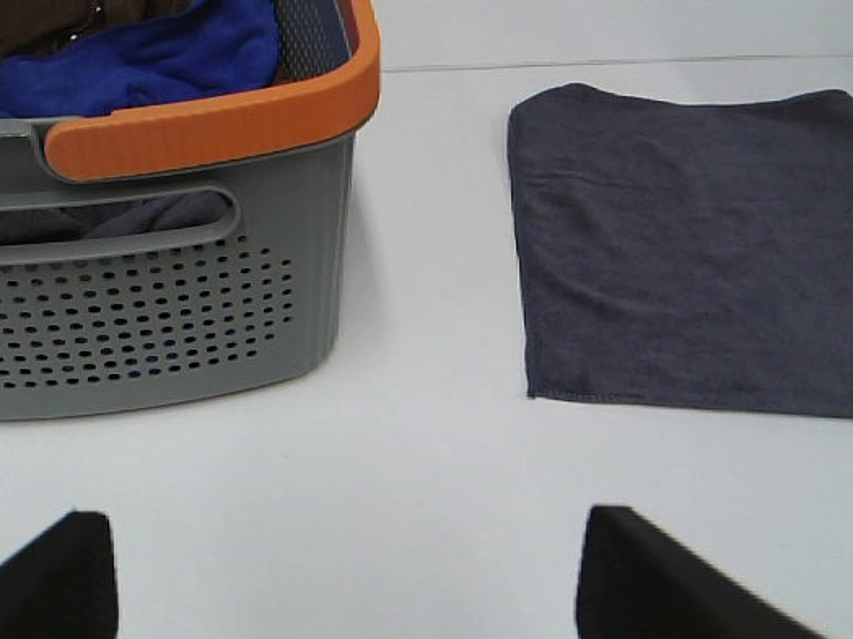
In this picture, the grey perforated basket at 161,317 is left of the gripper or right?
Left.
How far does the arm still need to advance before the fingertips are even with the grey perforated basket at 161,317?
10.7 in.
